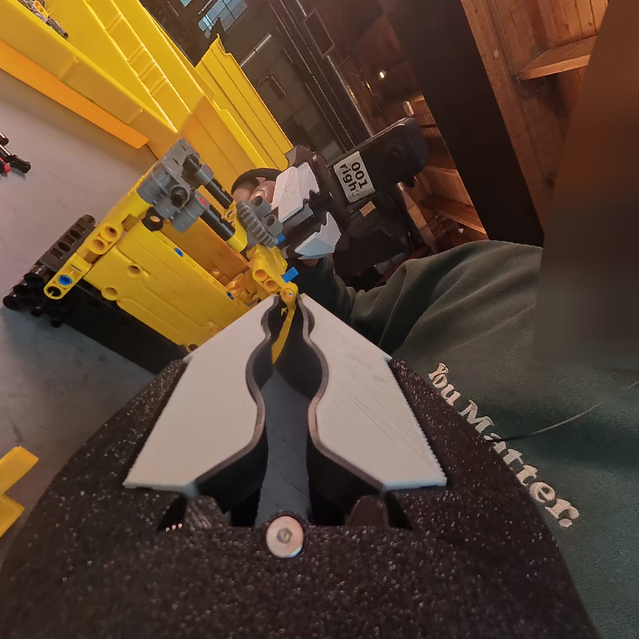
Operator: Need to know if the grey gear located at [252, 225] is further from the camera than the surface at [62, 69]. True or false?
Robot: False.
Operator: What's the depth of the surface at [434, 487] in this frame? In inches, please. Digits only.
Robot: 2.5
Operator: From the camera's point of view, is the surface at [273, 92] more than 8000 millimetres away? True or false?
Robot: False.
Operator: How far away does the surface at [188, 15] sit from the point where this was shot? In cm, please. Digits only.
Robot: 400.9
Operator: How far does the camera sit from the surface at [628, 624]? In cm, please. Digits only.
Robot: 18.1
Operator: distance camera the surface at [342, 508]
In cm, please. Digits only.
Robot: 7.4
